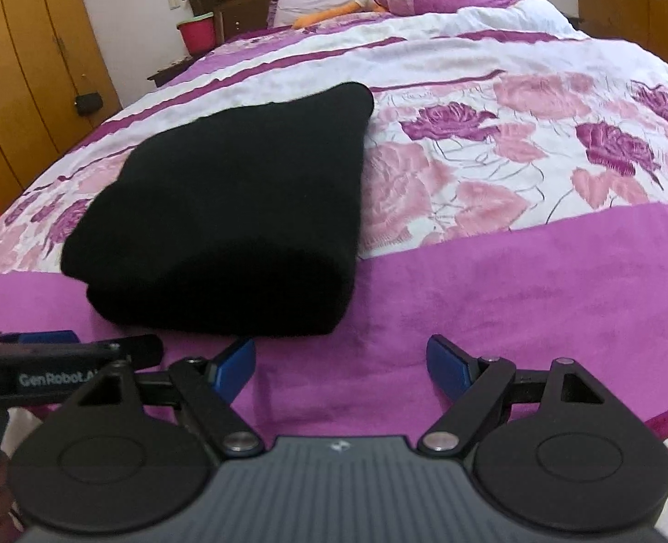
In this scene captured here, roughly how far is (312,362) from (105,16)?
302.6 centimetres

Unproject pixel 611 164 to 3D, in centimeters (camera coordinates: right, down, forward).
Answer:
(21.1, -8.0, 18.7)

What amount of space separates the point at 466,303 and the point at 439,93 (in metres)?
0.282

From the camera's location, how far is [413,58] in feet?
1.388

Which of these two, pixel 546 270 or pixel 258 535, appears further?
pixel 546 270

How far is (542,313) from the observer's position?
0.141 m

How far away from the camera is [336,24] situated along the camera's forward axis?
3.646ft

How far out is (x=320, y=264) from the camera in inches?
5.17

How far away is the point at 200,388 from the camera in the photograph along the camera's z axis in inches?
3.07

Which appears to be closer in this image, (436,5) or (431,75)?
(431,75)

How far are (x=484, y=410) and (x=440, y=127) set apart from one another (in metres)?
0.266

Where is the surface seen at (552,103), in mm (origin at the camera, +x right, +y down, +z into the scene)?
(225, -172, 268)

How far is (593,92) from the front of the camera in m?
0.286

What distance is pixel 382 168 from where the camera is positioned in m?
0.242

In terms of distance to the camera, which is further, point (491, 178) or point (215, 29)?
point (215, 29)

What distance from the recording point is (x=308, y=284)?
139 millimetres

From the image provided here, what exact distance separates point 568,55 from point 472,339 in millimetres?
530
